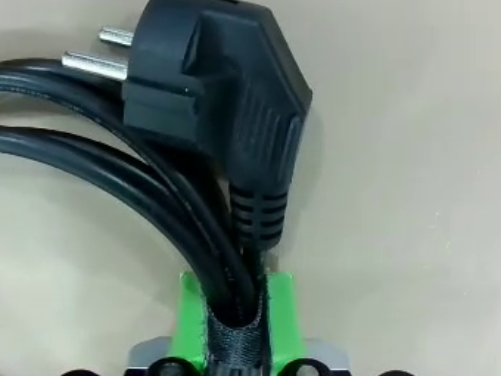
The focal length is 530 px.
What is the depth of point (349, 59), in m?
0.13
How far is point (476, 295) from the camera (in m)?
0.16
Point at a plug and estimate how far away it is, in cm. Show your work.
Location: (204, 84)
Edge pixels: (174, 145), (284, 35)
Size in pixels = sqrt((284 - 174)^2 + (145 - 35)^2) = 156 px
Real size: about 3.5 cm
Depth = focal length * real size / size in pixels = 530 * 3.5 / 156 = 11.9 cm
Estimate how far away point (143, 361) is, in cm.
11.2
